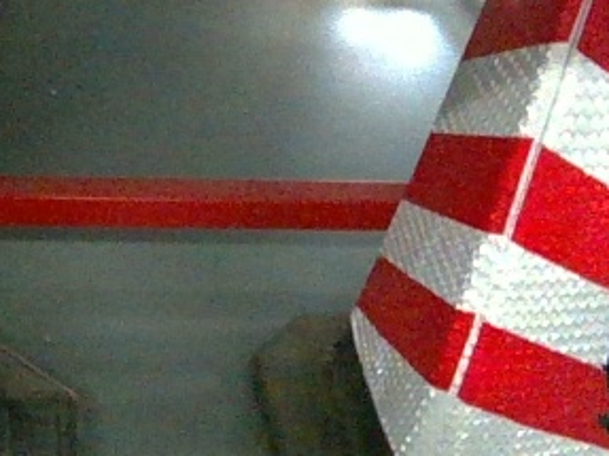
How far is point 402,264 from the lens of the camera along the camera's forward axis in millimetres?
712

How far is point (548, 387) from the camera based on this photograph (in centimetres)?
63.8

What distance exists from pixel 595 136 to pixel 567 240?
0.236 ft

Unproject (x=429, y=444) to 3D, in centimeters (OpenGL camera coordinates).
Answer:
(8.8, -15.6, -65.5)

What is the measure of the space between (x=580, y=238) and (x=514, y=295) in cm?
5.6

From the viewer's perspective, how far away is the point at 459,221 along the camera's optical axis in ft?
2.045

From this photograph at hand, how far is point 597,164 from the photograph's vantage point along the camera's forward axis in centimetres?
56.4

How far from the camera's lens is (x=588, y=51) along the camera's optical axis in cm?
52.8

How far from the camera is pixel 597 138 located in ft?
1.823

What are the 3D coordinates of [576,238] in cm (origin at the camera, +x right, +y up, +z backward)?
(17.2, -0.6, -58.7)

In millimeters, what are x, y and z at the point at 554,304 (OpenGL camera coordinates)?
(164, -50, -608)

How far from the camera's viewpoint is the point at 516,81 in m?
0.562

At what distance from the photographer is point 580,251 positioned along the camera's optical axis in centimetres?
59.2

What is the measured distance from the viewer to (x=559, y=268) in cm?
59.5

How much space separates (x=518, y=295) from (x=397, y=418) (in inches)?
5.93
